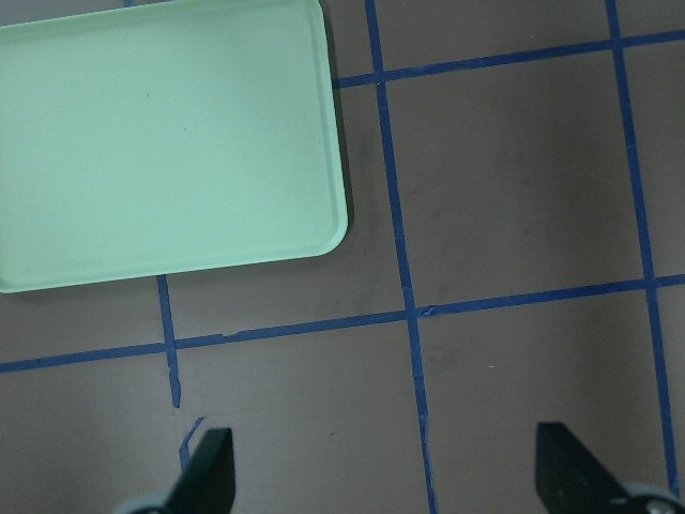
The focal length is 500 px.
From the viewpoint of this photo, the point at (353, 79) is 49.7 cm away.
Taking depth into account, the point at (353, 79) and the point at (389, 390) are 31.3 cm apart.
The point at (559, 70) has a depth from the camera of 49.1 cm.
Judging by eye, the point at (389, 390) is 49.8 cm from the camera.
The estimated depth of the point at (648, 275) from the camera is 49.1 cm.
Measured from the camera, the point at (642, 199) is 49.1 cm away.
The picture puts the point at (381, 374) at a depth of 49.8 cm.
